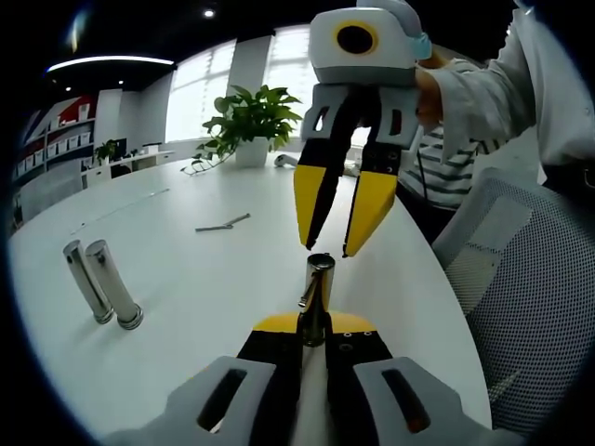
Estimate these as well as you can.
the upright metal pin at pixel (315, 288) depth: 3.7 inches
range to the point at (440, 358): 3.7 inches
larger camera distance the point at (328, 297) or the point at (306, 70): The point at (306, 70)
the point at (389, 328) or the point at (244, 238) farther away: The point at (244, 238)
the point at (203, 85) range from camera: 94.2 inches
